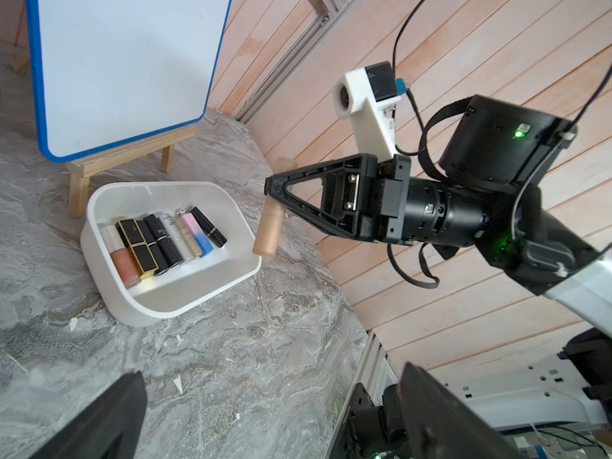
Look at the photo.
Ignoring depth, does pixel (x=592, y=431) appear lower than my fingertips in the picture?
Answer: Yes
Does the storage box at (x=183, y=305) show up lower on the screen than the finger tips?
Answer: No
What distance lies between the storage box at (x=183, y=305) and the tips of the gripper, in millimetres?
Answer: Approximately 226 millimetres
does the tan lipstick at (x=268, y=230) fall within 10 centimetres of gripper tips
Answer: No
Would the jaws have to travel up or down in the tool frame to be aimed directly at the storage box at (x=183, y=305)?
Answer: Down
